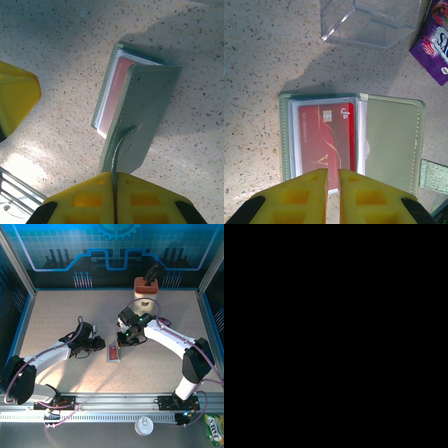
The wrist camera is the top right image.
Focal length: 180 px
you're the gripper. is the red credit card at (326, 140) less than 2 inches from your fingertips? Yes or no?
no

